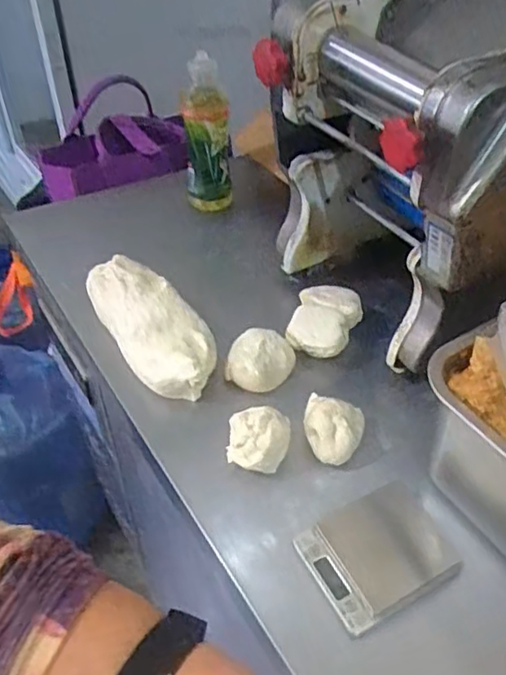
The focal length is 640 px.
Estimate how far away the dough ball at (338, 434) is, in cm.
68.1
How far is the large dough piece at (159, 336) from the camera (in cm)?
75.9
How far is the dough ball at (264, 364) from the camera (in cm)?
74.8
